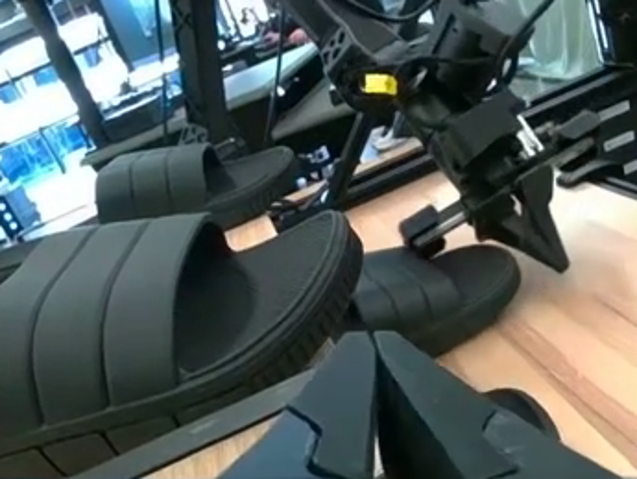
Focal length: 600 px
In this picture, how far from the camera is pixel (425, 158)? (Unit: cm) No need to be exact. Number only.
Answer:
81
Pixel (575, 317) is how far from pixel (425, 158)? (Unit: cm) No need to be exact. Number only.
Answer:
43
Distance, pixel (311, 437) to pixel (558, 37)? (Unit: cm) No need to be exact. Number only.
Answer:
411
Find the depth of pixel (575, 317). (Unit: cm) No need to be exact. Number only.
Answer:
41
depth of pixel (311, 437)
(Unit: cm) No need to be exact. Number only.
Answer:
7
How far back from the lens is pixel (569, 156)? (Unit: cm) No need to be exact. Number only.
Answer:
49
